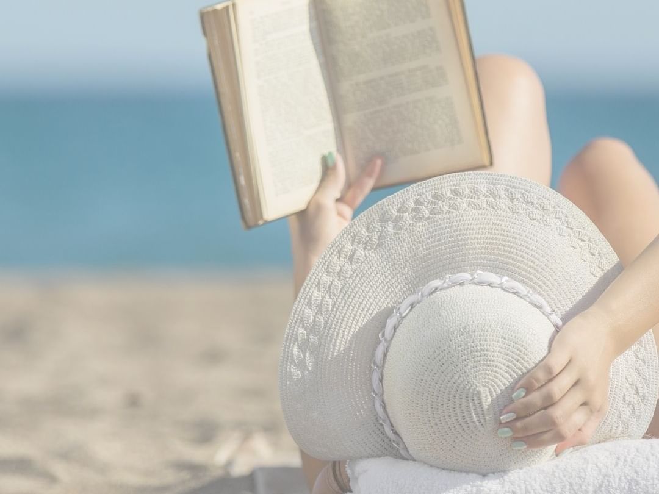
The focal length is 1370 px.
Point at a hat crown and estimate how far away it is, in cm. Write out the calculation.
Position in the image: (462, 375)
Opposite edges: (440, 466), (485, 287)
Size in pixels = sqrt((485 - 440)^2 + (466 - 287)^2) = 185 px
True size: about 17.4 cm
Distance from the camera = focal length * true size / size in pixels = 1370 * 17.4 / 185 = 128.9 cm
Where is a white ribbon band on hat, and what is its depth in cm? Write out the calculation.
Position in the image: (417, 299)
Opposite edges: (372, 390), (504, 276)
Size in pixels = sqrt((504 - 372)^2 + (390 - 276)^2) = 174 px
True size: about 17.2 cm
Distance from the camera = focal length * true size / size in pixels = 1370 * 17.2 / 174 = 135.4 cm
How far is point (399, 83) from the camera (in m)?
1.73
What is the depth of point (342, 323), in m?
1.39
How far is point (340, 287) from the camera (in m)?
1.40
